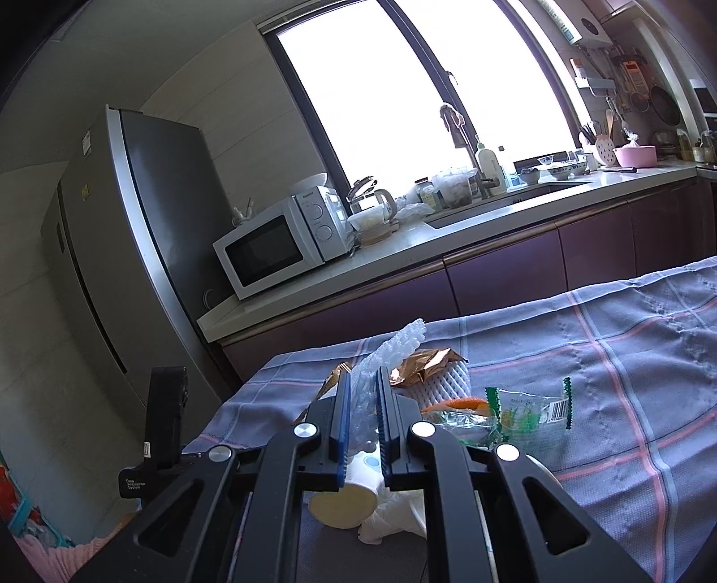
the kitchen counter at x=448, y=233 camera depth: 62 centimeters
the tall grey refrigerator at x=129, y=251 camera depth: 62 centimeters
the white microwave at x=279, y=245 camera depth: 88 centimeters
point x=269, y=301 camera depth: 77 centimeters
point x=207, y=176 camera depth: 104 centimeters
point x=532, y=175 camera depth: 94 centimeters
